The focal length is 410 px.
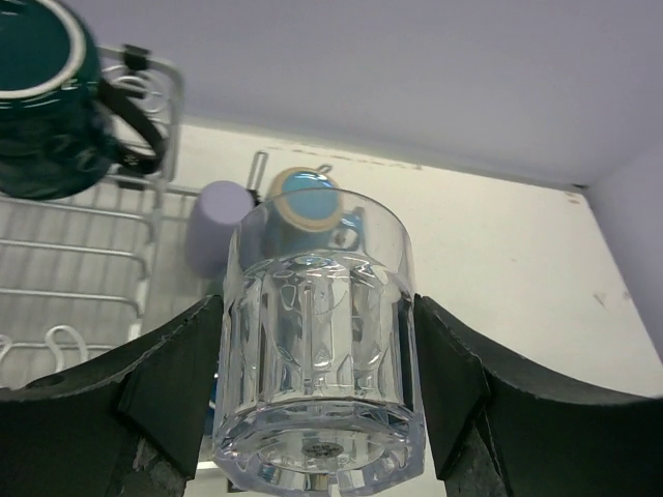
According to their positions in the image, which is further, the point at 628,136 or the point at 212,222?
the point at 628,136

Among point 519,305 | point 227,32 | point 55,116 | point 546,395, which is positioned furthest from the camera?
point 519,305

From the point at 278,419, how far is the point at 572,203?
94.0 centimetres

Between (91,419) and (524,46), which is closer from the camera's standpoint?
(91,419)

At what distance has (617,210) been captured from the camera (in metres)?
0.896

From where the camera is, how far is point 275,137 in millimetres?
657

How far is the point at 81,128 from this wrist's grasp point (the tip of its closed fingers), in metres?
0.166

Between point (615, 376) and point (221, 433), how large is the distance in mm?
778

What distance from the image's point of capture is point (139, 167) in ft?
0.852

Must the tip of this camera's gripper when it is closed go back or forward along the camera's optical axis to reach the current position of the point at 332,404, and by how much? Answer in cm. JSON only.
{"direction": "back", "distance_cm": 3.4}

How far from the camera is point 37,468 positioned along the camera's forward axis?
0.215 feet

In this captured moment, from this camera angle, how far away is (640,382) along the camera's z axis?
69.9 cm

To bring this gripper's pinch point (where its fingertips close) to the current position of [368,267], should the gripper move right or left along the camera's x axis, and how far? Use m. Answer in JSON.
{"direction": "right", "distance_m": 0.019}

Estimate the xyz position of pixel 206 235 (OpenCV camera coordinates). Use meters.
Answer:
(-0.128, -0.016, 0.394)

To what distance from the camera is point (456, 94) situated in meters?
0.658

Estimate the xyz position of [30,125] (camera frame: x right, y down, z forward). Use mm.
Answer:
(-145, -59, 188)

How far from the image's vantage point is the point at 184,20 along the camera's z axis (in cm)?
50.6

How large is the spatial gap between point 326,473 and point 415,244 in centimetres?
54.8

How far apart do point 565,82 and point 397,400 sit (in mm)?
720

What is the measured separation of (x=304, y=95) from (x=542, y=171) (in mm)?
561

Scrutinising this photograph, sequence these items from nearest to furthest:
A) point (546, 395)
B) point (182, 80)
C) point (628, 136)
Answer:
1. point (546, 395)
2. point (182, 80)
3. point (628, 136)

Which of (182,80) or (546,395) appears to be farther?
(182,80)

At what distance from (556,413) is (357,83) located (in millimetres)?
626

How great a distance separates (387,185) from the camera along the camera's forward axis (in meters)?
0.696

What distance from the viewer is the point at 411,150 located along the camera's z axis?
76.1cm

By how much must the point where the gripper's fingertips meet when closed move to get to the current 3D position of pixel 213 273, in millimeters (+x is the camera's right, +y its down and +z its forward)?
(-130, 0, 302)

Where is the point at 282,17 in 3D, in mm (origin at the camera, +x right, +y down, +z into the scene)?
(-72, -302, 515)
